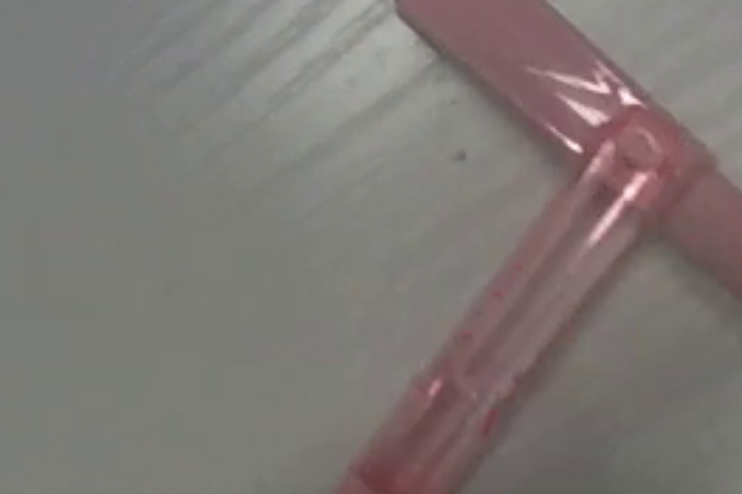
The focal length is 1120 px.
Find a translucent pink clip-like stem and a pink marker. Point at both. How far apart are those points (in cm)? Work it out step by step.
Translucent pink clip-like stem: at (452, 407), depth ≈ 17.1 cm
Pink marker: at (647, 170), depth ≈ 15.5 cm
Difference across the image ≈ 4.2 cm
Depth difference = 17.1 − 15.5 = 1.6 cm
Total distance = √(difference across the image² + depth difference²) = √(4.2² + 1.6²) = 4.5 cm
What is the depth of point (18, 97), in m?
0.171
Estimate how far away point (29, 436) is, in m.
0.182
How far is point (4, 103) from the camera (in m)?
0.171
